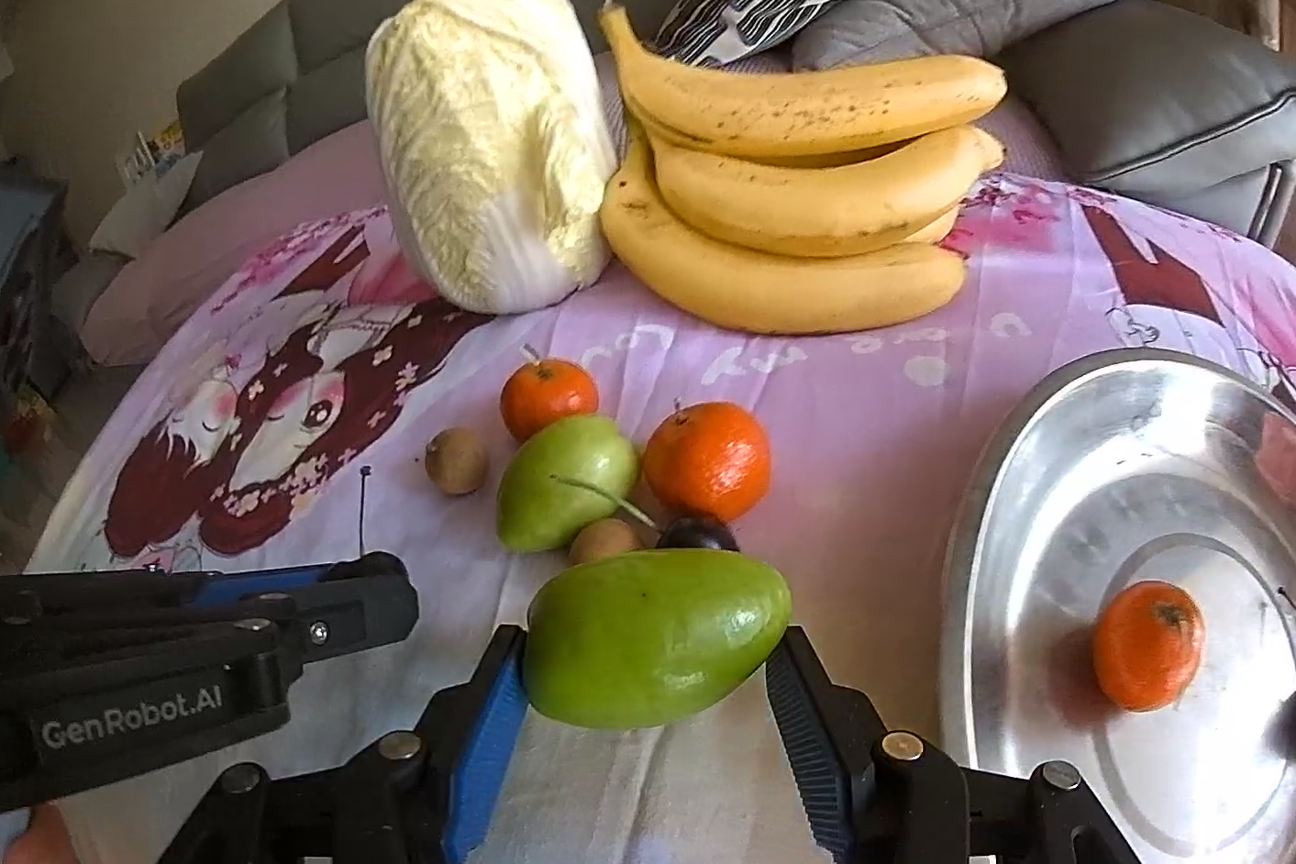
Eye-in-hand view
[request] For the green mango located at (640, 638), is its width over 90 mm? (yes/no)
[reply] No
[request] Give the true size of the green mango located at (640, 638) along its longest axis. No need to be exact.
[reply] Looks like 54 mm.
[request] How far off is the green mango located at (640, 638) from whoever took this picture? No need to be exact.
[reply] Maybe 106 mm.
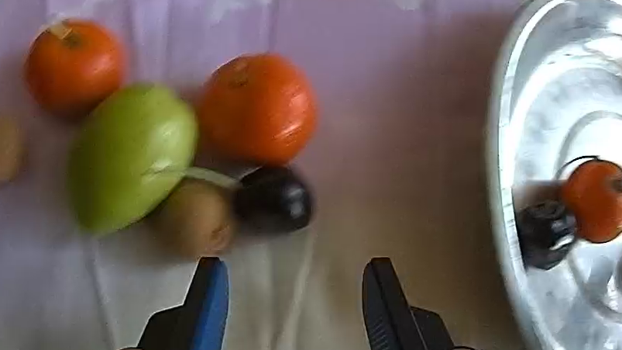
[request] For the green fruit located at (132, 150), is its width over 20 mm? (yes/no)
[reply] Yes
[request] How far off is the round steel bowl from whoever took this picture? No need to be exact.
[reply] Maybe 226 mm.
